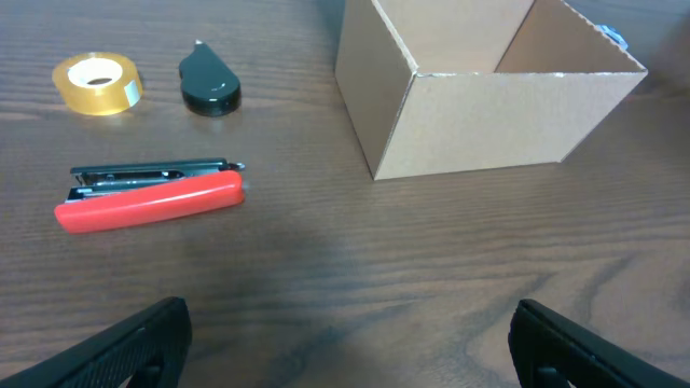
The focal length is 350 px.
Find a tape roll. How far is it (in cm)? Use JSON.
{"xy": [97, 81], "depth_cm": 26.8}
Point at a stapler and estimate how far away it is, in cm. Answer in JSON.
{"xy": [125, 195], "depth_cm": 20.6}
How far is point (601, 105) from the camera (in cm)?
26.6
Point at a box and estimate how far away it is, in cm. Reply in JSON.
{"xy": [482, 81], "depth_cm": 21.3}
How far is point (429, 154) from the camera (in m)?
0.265
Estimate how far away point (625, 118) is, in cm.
40.0
